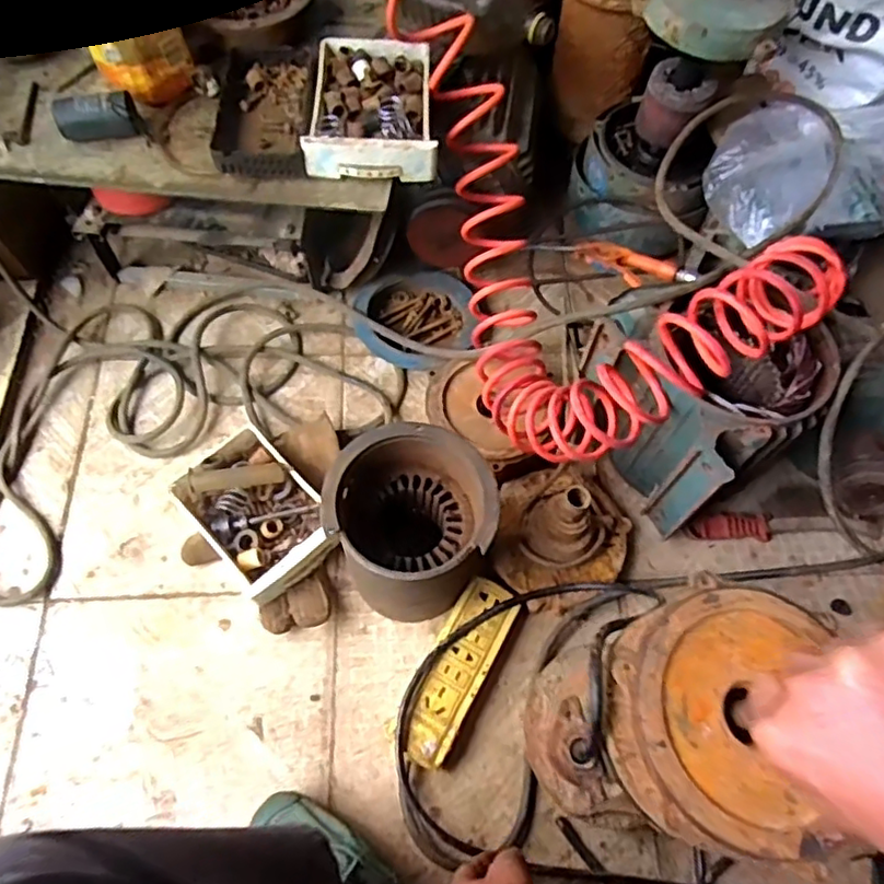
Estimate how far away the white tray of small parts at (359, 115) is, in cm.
71.2
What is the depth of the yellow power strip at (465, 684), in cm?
68.8
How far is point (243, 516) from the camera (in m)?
0.71
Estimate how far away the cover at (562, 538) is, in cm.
70.5
